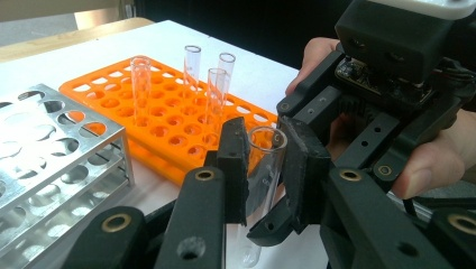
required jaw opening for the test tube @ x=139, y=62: 0.6 inches
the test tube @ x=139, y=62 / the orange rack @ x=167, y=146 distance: 2.9 inches
